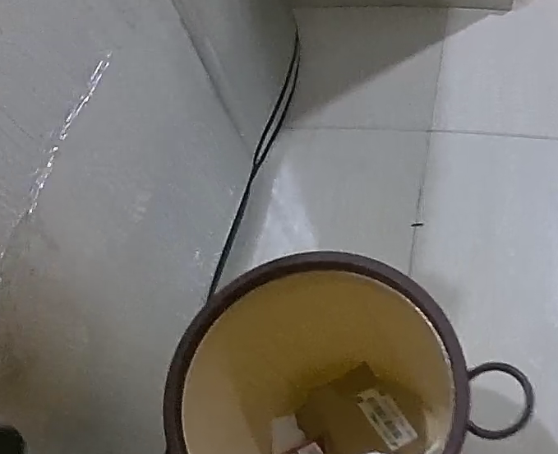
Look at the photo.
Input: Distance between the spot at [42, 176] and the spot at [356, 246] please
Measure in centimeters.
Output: 44.7
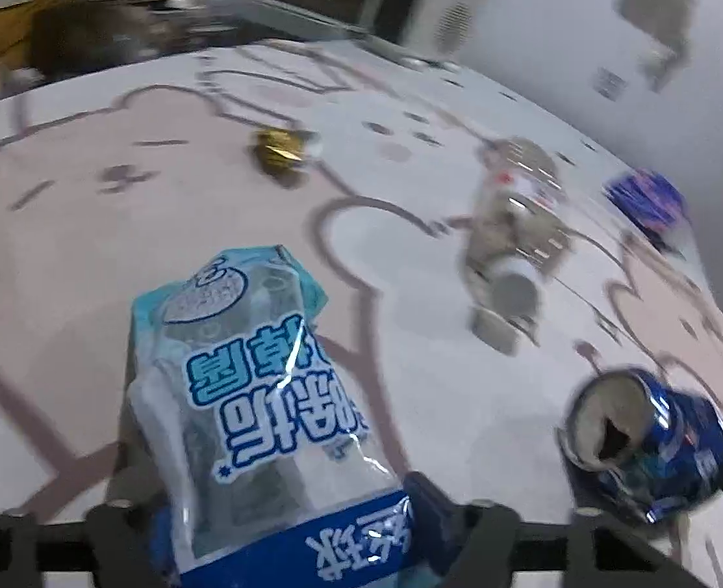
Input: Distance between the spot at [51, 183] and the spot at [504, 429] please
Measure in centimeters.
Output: 29.9
